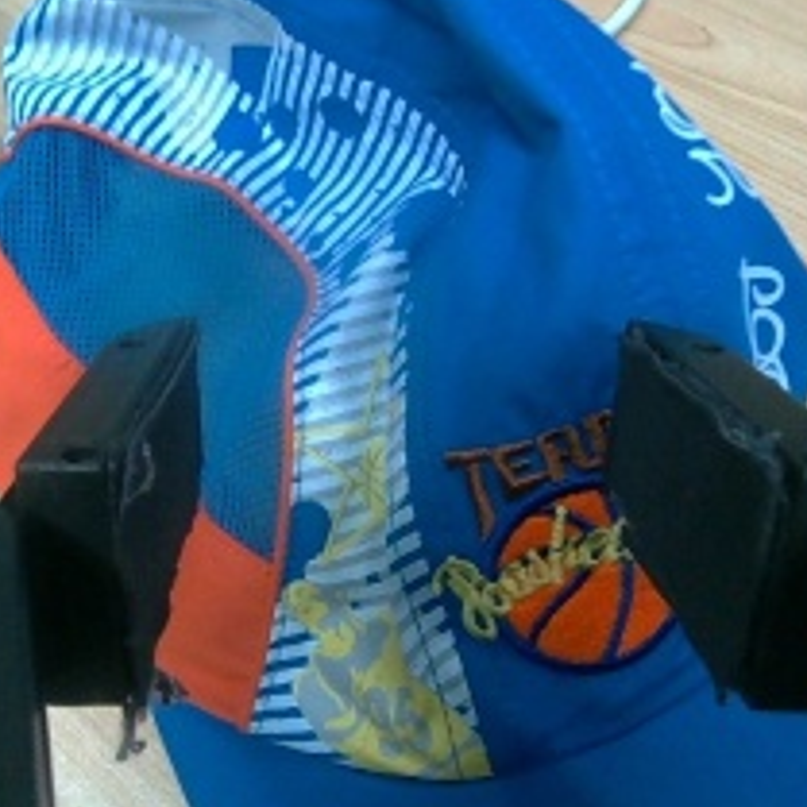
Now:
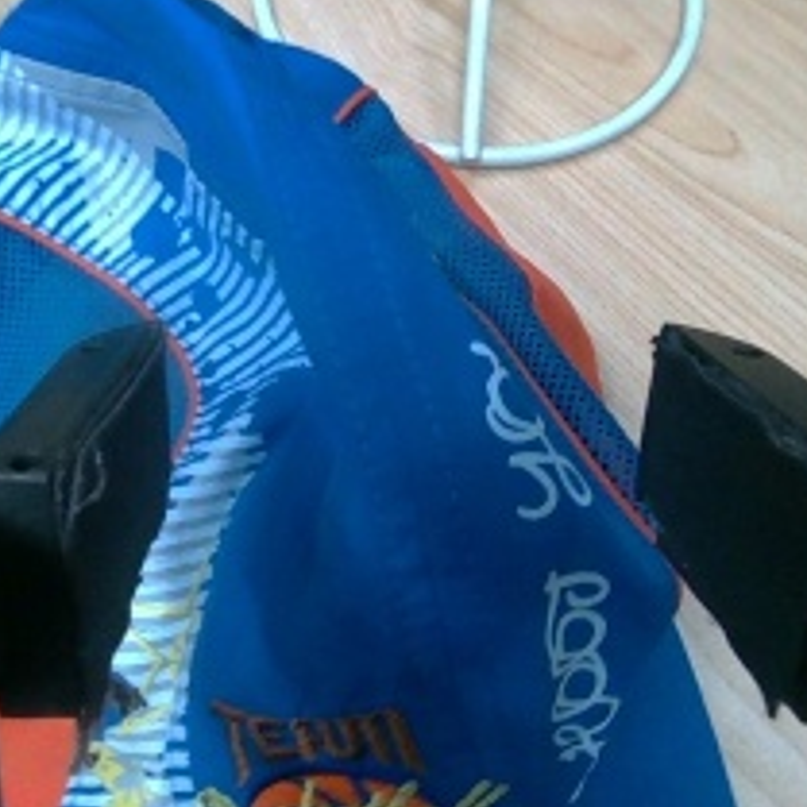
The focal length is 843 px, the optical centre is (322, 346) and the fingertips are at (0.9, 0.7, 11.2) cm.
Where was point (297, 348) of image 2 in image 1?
[417, 180]
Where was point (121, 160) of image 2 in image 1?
[194, 68]
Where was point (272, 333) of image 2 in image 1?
[380, 186]
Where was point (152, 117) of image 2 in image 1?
[229, 12]
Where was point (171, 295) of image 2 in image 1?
[264, 184]
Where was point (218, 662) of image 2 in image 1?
[436, 423]
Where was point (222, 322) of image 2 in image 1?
[320, 197]
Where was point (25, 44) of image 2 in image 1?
out of view
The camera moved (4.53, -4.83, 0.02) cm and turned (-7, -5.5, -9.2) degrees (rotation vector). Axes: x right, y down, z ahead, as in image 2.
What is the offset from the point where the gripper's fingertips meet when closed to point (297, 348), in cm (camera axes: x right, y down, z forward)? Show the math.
Match in image 1: (417, 180)
Lens distortion: small
Corrected for the turn = (417, 180) rotated by (7, 5.5, 9.2) degrees = (540, 91)
Shift in y = 91 - 348 = -257 px
Pixels from centre = 91 - 346 = -255 px
Depth = (focal length × move down - pixels from centre × move ahead) / shift = (843 × (-4.83) - (-255) × 0.02) / (-257) = (-4071.69 - (-5.1)) / (-257) = -4066.59 / (-257) = 15.8 cm
Right of the camera = (x - centre x) × depth / focal length = (297 - 322) × 15.8 / 843 = -0.5 cm
Down from the camera = (y - centre y) × depth / focal length = (348 - 346) × 15.8 / 843 = 0.0 cm
Offset = (right, down, depth) - fingertips = (-0.5, 0.0, 15.8) - (0.9, 0.7, 11.2) = (-1.4, -0.7, 4.6) cm
If I closed now, would that point be between the fingertips? no
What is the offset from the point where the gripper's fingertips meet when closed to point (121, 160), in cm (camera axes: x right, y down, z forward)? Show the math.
Match in image 1: (194, 68)
Lens distortion: small
Corrected for the turn = (194, 68) rotated by (7, 5.5, 9.2) degrees = (328, -60)
Shift in y = -60 - 160 = -220 px
Pixels from centre = -60 - 346 = -406 px
Depth = (focal length × move down - pixels from centre × move ahead) / shift = (843 × (-4.83) - (-406) × 0.02) / (-220) = (-4071.69 - (-8.12)) / (-220) = -4063.57 / (-220) = 18.5 cm
Right of the camera = (x - centre x) × depth / focal length = (121 - 322) × 18.5 / 843 = -4.4 cm
Down from the camera = (y - centre y) × depth / focal length = (160 - 346) × 18.5 / 843 = -4.1 cm
Offset = (right, down, depth) - fingertips = (-4.4, -4.1, 18.5) - (0.9, 0.7, 11.2) = (-5.3, -4.8, 7.3) cm
If I closed now, would that point be between the fingertips? no
